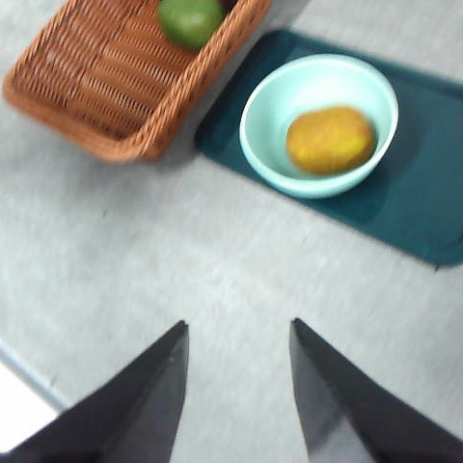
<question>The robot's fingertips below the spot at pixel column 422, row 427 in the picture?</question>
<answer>No</answer>
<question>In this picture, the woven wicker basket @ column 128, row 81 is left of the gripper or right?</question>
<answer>Left</answer>
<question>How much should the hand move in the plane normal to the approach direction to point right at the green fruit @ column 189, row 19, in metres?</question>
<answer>0.045 m left / 0.108 m up</answer>
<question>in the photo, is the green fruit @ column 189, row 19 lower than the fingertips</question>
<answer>No</answer>
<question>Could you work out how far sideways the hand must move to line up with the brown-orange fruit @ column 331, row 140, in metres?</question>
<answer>0.074 m right</answer>
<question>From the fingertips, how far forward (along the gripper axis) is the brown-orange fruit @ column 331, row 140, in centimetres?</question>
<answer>24.4 cm</answer>
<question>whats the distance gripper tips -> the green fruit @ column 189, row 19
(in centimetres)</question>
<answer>37.2 cm</answer>
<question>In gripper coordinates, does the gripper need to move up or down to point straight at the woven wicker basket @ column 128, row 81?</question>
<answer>Up</answer>
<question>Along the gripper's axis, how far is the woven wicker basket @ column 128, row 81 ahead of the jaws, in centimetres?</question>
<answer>39.1 cm</answer>
